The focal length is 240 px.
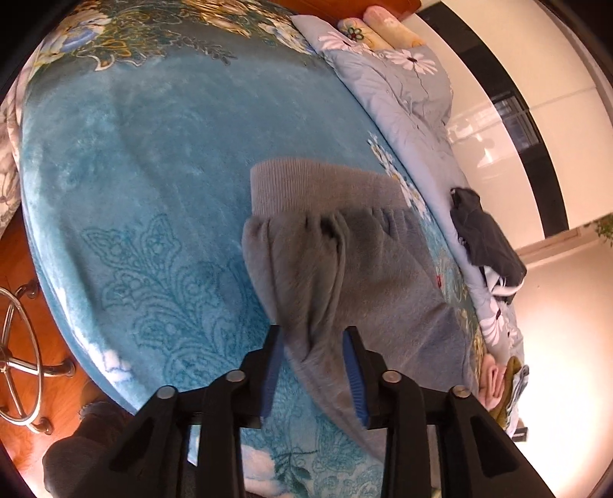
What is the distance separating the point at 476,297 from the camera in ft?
1.800

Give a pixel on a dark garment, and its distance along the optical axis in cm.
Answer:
(487, 237), 47.5 cm

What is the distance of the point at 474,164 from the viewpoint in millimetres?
1350

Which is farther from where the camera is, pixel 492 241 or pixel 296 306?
pixel 492 241

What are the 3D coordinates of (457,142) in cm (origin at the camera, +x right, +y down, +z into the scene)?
(111.5, -95.8, 134.0)

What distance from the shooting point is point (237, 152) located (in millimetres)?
183

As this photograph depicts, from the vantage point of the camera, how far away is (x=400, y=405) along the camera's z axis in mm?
59

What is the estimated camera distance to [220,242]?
0.156 metres

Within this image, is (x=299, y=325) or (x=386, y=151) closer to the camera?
(x=299, y=325)

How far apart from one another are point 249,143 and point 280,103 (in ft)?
0.361

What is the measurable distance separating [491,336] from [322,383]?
2.446 feet

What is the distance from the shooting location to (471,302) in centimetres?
56.5

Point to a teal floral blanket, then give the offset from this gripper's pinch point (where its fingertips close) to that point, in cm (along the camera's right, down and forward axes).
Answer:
(153, 192), offset (-10.7, -8.7, -0.2)

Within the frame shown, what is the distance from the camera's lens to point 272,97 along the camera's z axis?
242 mm

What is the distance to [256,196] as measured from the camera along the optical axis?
0.158 metres

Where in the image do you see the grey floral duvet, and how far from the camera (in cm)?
[402,88], 53.6 cm

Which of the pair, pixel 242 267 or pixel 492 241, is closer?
pixel 242 267

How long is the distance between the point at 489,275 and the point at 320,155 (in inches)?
21.19

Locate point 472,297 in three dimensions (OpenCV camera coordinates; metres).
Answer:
(0.467, 0.084, 0.557)

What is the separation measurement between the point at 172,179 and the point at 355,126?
0.369 meters
